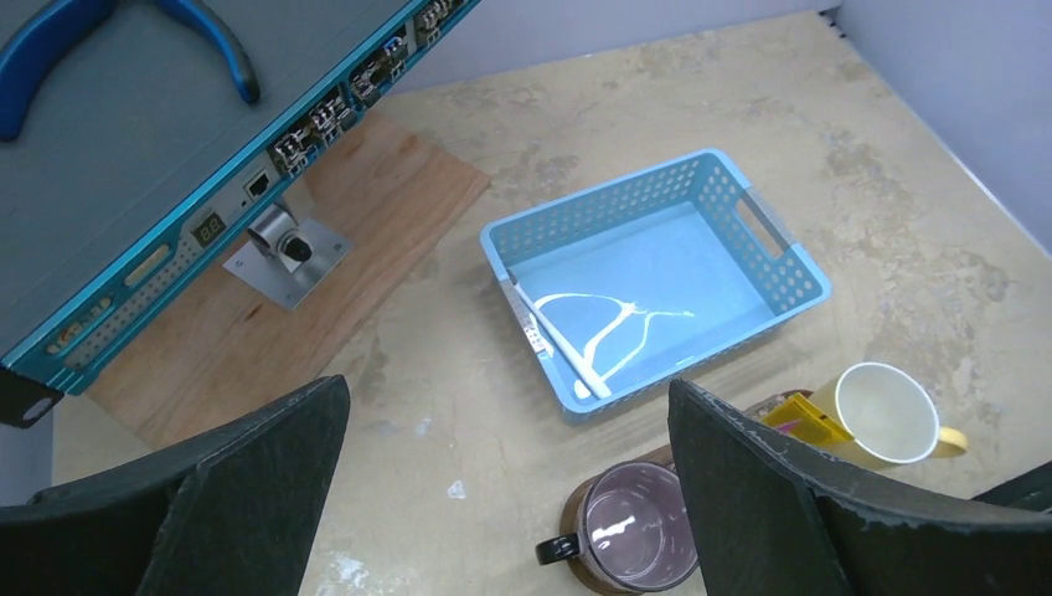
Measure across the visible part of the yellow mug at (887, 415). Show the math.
True span ≈ 8.0 cm
Edges: (879, 363), (896, 465)
Span in the image = √((896 - 879)² + (465 - 363)²) = 103 px
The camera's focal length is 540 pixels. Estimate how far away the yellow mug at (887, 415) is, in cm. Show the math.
Distance = focal length × true span / span in the image = 540 × 8.0 / 103 = 41.9 cm
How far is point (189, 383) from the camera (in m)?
0.513
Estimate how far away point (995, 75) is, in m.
0.704
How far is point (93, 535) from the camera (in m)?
0.062
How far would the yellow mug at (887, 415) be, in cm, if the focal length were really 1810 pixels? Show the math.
Distance = focal length × true span / span in the image = 1810 × 8.0 / 103 = 140.6 cm
